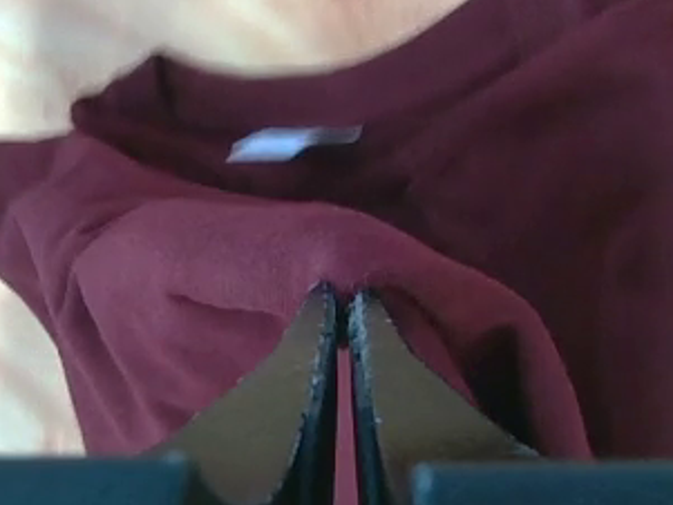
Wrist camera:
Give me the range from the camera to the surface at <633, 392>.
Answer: 23.1 centimetres
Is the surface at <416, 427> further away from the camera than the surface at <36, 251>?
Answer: No
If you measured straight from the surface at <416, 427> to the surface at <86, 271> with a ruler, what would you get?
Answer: 15.9 centimetres
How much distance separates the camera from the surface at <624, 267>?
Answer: 23.0 centimetres
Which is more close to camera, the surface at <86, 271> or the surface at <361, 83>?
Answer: The surface at <86, 271>
